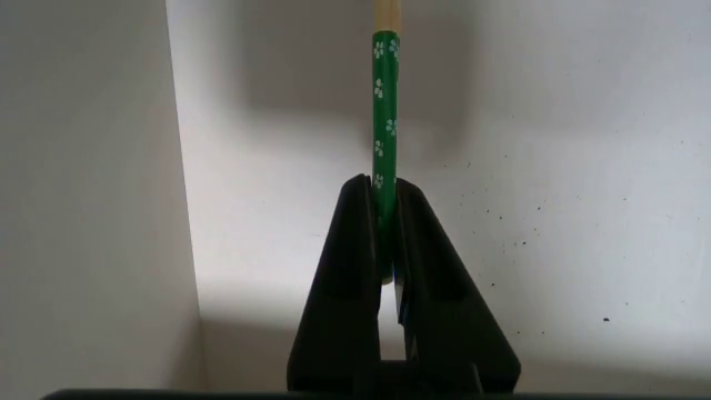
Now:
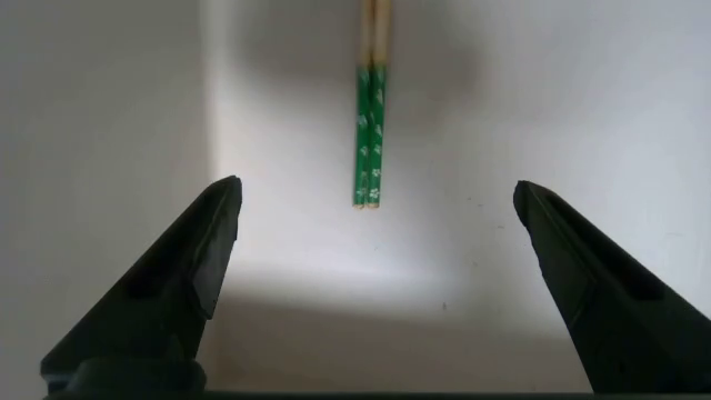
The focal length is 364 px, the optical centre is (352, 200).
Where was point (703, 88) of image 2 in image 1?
out of view
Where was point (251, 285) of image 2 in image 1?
[231, 304]
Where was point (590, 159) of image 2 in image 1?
[639, 162]
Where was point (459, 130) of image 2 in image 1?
[480, 126]
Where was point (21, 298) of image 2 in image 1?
out of view
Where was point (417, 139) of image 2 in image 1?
[427, 137]
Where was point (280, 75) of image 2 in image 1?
[255, 56]
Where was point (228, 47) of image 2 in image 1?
[187, 19]
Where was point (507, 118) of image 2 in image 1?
[540, 111]
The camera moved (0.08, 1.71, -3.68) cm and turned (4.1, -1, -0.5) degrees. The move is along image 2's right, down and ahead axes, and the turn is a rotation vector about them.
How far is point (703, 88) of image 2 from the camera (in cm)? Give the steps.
Same point in image 1: out of view, so can't triangulate
Estimated depth ≈ 17.4 cm
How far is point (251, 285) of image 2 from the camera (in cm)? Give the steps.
Same point in image 1: (231, 304)
Lens distortion: small
With the camera's turn undone = (231, 304) rotated by (-4.1, 1, 0.5) degrees = (234, 331)
Parallax in y = 331 - 285 = 46 px
Pixels from centre = 331 - 200 = 131 px
Depth = (focal length · move down - pixels from centre · move ahead) / parallax = (364 · 1.71 - 131 · (-3.68)) / 46 = (622.44 - (-482.08)) / 46 = 1104.52 / 46 = 24.0 cm
